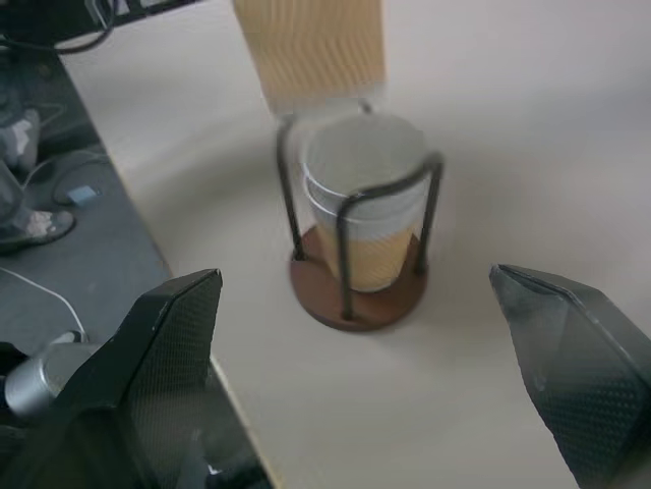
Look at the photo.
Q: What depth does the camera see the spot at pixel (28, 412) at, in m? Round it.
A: It's roughly 0.38 meters from the lens.
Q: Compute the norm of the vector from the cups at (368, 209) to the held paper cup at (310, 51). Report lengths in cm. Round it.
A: They're about 8 centimeters apart.
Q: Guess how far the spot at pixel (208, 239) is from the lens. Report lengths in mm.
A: About 339 millimeters from the camera.
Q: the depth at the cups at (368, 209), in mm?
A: About 204 millimeters from the camera.
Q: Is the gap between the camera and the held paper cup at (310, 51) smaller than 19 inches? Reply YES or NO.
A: YES.
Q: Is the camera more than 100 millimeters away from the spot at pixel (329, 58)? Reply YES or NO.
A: YES.
